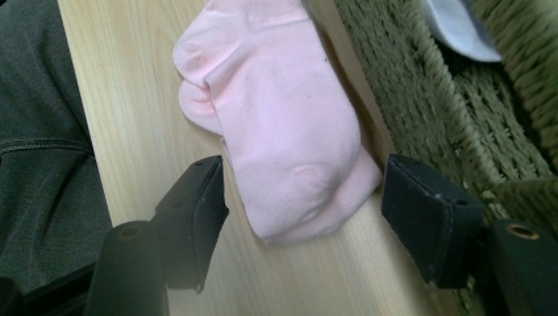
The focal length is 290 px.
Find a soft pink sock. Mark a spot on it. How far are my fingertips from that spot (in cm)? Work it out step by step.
Where the fingertips would meet: at (301, 174), depth ≈ 11.2 cm
Soft pink sock: at (262, 94), depth ≈ 18.0 cm
Ahead = object depth - fingertip depth = 18.0 - 11.2 = 6.8 cm
Right of the fingertips ≈ -1.9 cm
Down from the fingertips ≈ -4.6 cm
Straight-line distance = √(ahead² + right² + down²) = √(6.8² + (-1.9)² + (-4.6)²) = 8.4 cm
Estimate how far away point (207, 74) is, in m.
0.19
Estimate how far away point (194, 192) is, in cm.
7.7
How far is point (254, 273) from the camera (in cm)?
18.0
